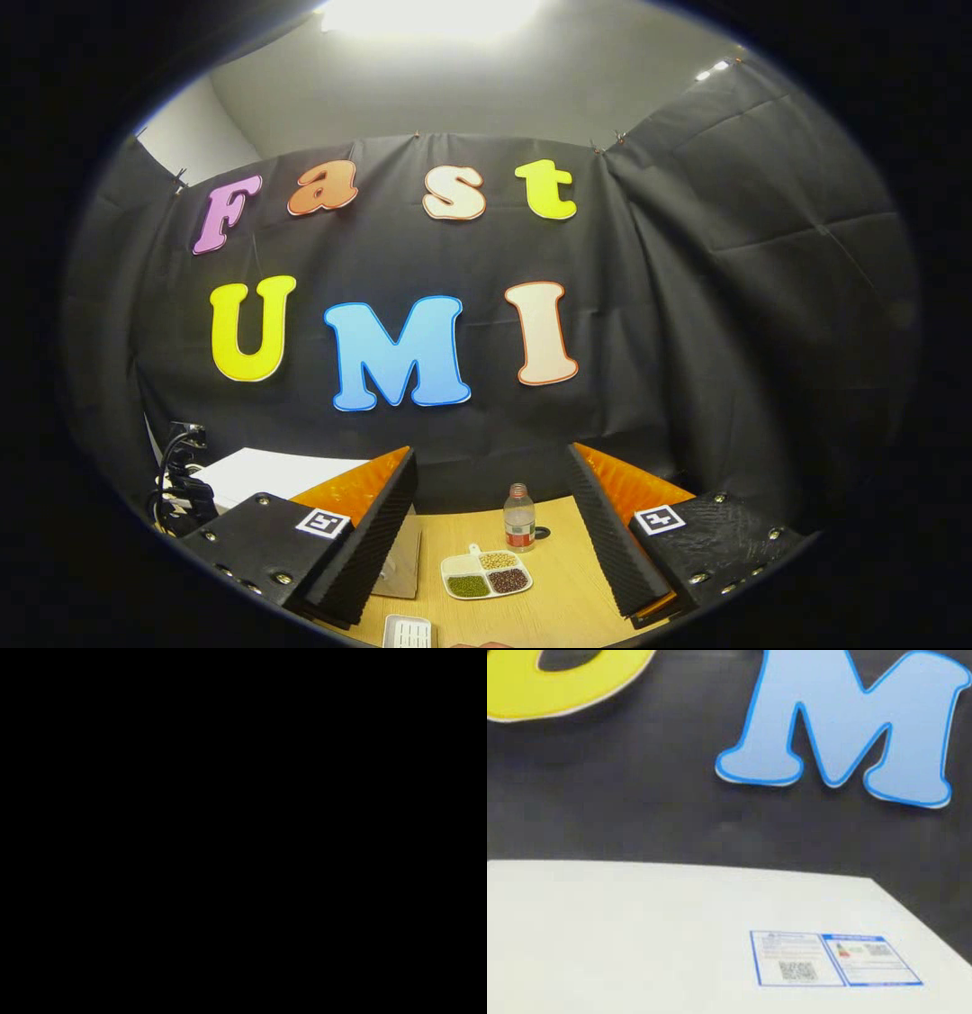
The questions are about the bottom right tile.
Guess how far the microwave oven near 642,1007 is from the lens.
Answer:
15.5cm
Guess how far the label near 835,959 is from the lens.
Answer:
20.7cm
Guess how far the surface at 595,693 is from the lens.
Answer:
49.9cm
